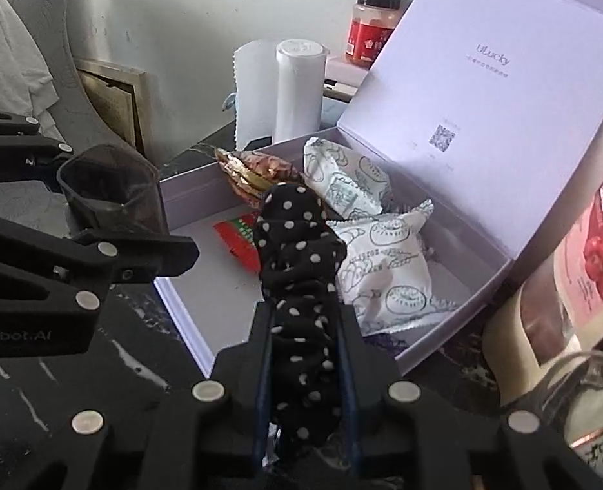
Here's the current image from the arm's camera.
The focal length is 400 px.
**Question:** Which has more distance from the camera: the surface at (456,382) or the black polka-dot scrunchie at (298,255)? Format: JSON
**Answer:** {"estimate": "surface at (456,382)"}

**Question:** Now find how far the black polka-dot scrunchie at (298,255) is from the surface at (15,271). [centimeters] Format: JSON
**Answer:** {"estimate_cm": 8.7}

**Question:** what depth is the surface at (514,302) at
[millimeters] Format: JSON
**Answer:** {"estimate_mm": 264}

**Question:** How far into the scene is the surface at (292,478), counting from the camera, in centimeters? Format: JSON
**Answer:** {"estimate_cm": 22.0}

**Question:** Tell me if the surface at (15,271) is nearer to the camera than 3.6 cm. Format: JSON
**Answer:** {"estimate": false}

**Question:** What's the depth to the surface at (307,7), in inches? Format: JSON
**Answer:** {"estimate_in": 21.7}

